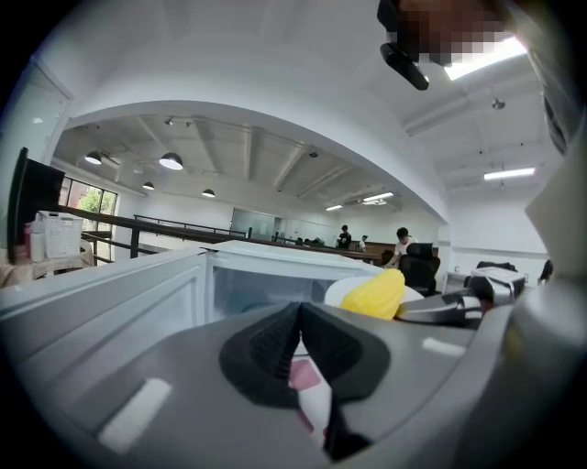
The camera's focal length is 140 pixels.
The photo places the surface at (183, 170) at a depth of 3.92 m.
Looking at the surface at (255, 145) and the surface at (321, 178), what sits nearer the lens is the surface at (255, 145).
The distance between the lens and the surface at (317, 115) is 1.23 m.
